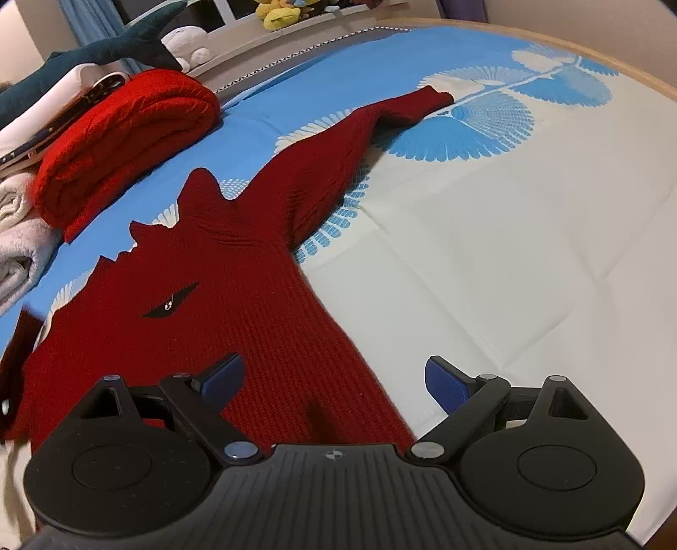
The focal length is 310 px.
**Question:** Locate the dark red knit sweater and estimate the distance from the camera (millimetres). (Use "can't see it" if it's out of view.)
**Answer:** (237, 296), 279 mm

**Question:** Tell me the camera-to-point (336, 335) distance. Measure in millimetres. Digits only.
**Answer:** 229

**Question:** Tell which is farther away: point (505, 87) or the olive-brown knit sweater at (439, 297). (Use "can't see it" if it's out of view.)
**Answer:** can't see it

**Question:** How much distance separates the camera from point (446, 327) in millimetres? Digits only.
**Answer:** 214

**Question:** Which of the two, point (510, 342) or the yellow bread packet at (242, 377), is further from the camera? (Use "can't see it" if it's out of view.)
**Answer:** can't see it

